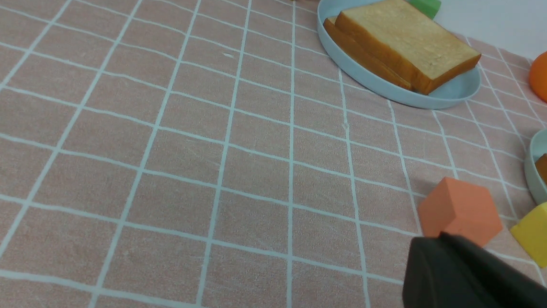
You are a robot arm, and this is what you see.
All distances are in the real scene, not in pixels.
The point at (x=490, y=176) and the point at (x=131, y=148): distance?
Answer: 32.2 centimeters
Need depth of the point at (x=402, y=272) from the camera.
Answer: 31.1 centimeters
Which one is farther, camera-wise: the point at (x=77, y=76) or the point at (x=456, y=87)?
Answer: the point at (x=456, y=87)
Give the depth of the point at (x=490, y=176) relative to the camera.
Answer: 40.8 centimeters
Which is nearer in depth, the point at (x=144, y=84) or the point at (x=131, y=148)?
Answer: the point at (x=131, y=148)
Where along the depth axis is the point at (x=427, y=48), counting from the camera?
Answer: 45.0 centimeters
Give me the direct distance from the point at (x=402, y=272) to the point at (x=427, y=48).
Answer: 24.7 centimeters
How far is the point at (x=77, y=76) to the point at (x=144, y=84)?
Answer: 4.8 centimeters
